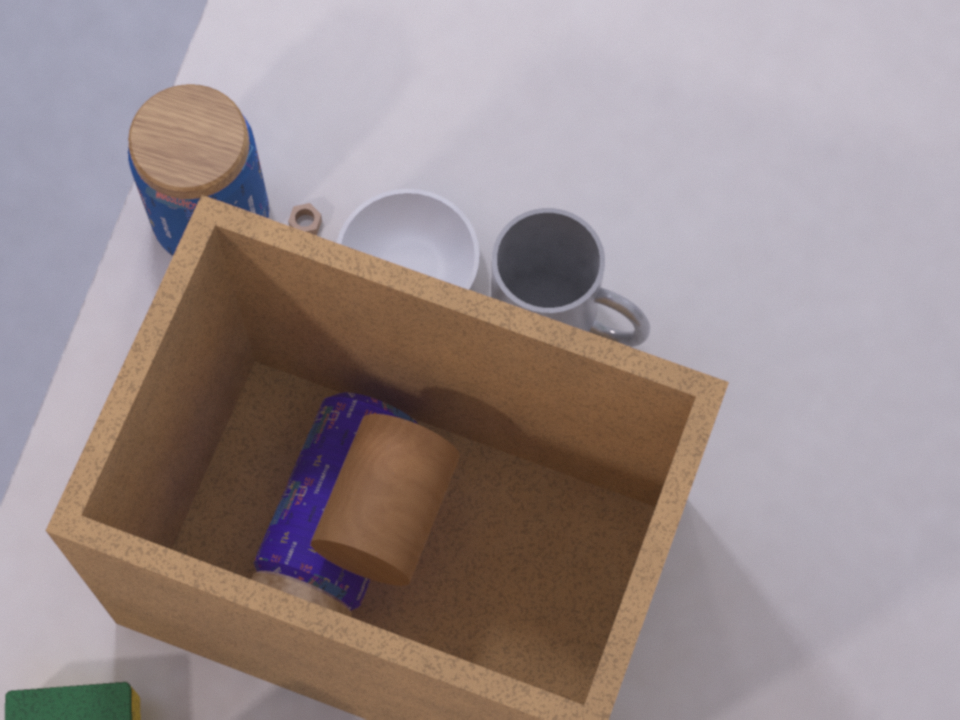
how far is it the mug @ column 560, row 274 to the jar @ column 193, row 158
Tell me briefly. Roughly 0.25 m.
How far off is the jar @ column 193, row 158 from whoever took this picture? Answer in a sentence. The depth is 1.21 m.
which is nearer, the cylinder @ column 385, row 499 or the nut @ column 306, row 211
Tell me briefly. Going with the cylinder.
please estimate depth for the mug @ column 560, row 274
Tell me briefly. Somewhere near 1.31 m.
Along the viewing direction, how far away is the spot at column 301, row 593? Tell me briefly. Roughly 1.17 m from the viewpoint.
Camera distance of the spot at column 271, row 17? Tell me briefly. Approximately 1.38 m.
